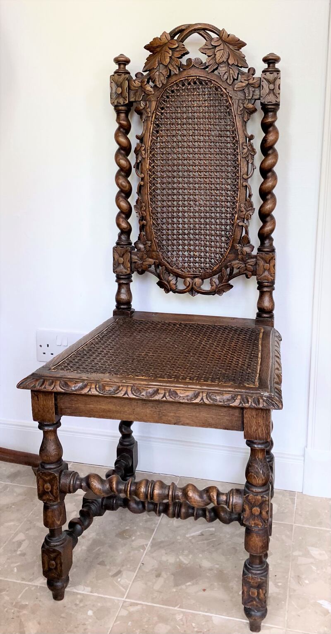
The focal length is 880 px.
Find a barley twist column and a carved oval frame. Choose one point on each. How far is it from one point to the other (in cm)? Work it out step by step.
Barley twist column: at (267, 188), depth ~ 185.0 cm
Carved oval frame: at (246, 154), depth ~ 185.1 cm
Gap across the image ~ 8.5 cm
Depth gap = 185.1 - 185.0 = 0.1 cm
Total distance = sqrt(gap across the image**2 + depth gap**2) = sqrt(8.5**2 + 0.1**2) = 8.5 cm
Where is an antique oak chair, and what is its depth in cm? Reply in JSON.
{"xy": [191, 264], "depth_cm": 192.7}
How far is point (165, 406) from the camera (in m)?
1.606
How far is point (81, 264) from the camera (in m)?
2.134
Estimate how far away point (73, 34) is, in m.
2.007
